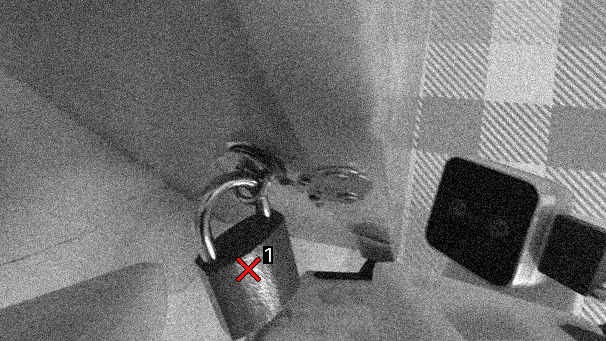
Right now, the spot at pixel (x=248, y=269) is 0.3 inches from the gripper tips.
